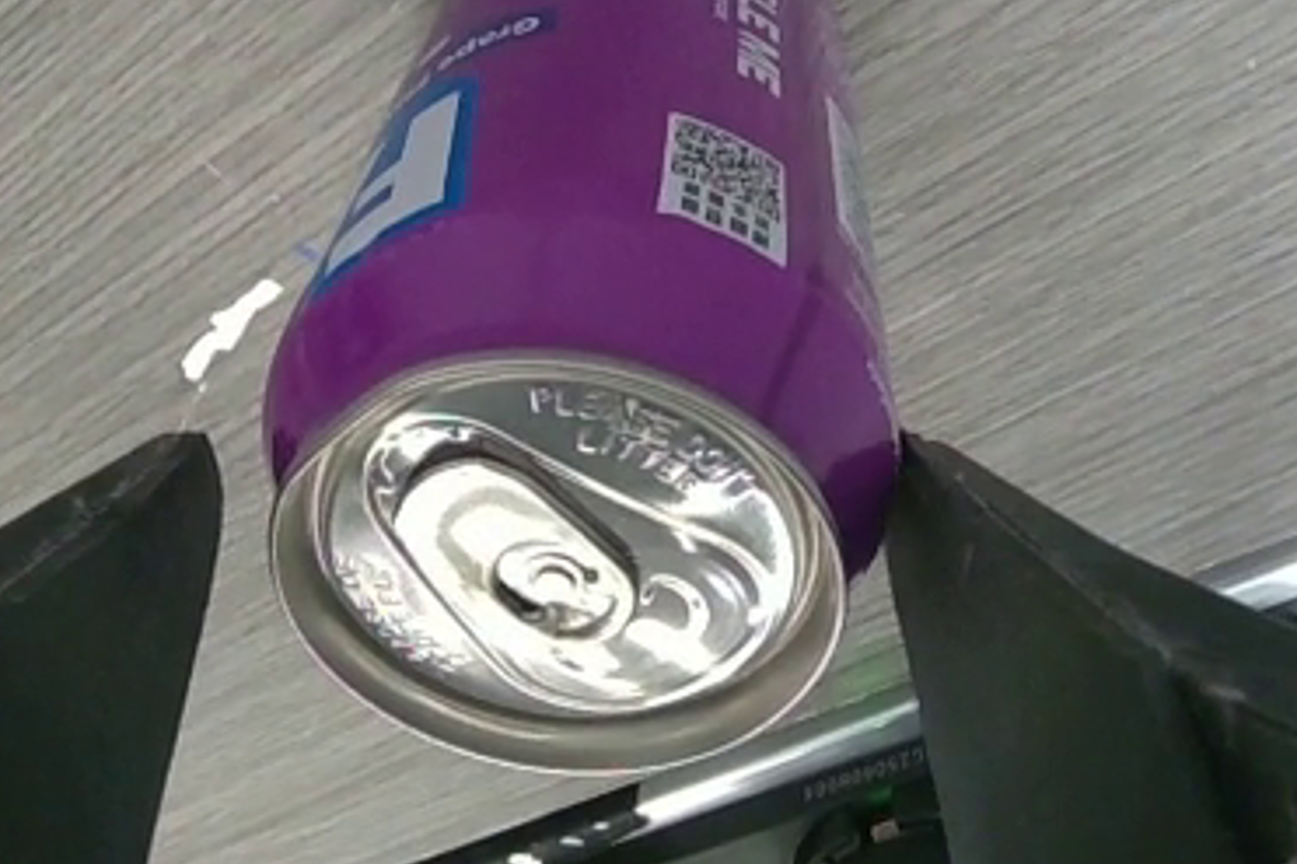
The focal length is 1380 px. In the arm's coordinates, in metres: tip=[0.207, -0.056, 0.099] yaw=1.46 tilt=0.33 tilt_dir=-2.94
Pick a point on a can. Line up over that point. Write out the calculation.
Can: pixel (585, 141)
Where the gripper would land: (544, 459)
Gap right in the image ~ 0.004 m
Gap up in the image ~ 0.037 m
Image right, in the arm's axes = (cos(yaw), sin(yaw)) = (cos(1.46), sin(1.46)) = (0.111, 0.994)
Image up, in the arm's axes = (-sin(yaw), cos(yaw)) = (-0.994, 0.111)
Move = gap right * image right + gap up * image up = 0.004 * (0.111, 0.994) + 0.037 * (-0.994, 0.111) = (-0.036, 0.008) m
Goal = tip + move = (0.207, -0.056) + (-0.036, 0.008) = (0.171, -0.048) m
Distance to move = sqrt((-0.036)**2 + 0.008**2) = 0.037 m
Lined up already (within 0.02 m)? 0.037 >= 0.02, so no
